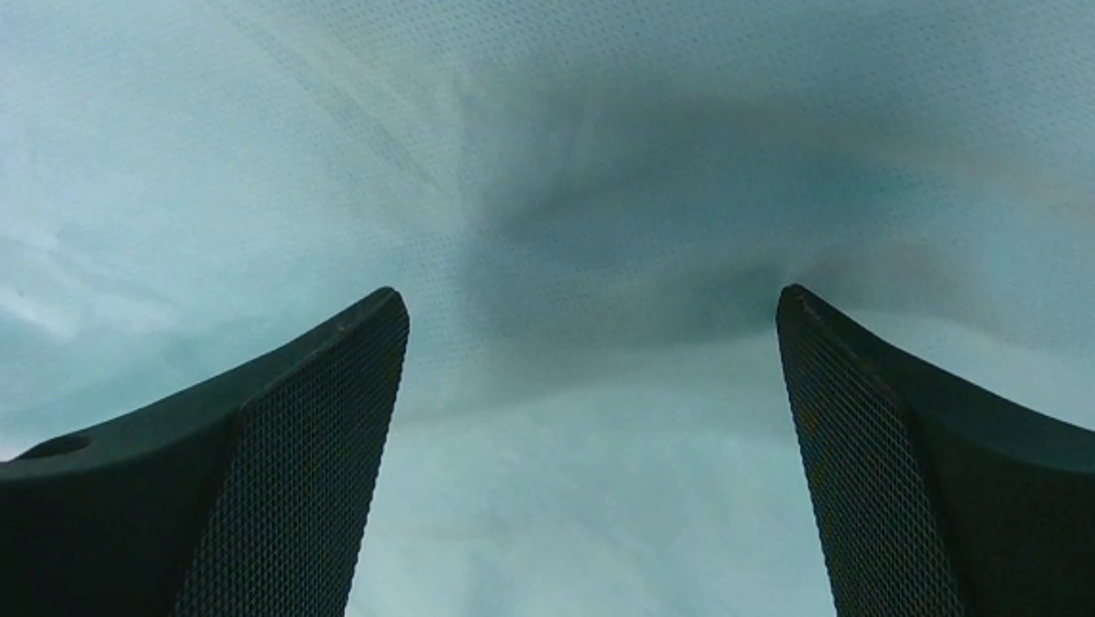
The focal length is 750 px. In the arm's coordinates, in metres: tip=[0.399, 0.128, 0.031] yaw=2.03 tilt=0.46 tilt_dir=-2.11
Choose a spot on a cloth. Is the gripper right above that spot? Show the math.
Cloth: at (588, 45)
Where the gripper would land: (609, 258)
Error right in the picture ≈ -0.003 m
Error up in the picture ≈ 0.047 m
Picture right, in the arm's axes = (cos(yaw), sin(yaw)) = (cos(2.03), sin(2.03)) = (-0.443, 0.896)
Picture up, in the arm's axes = (-sin(yaw), cos(yaw)) = (-0.896, -0.443)
Move = error right * picture right + error up * picture up = -0.003 * (-0.443, 0.896) + 0.047 * (-0.896, -0.443) = (-0.041, -0.024) m
New position = tip + move = (0.399, 0.128) + (-0.041, -0.024) = (0.358, 0.104) m
Distance to move = sqrt((-0.041)^2 + (-0.024)^2) = 0.048 m
Lined up (within 0.02 m)? 0.048 >= 0.02, so no
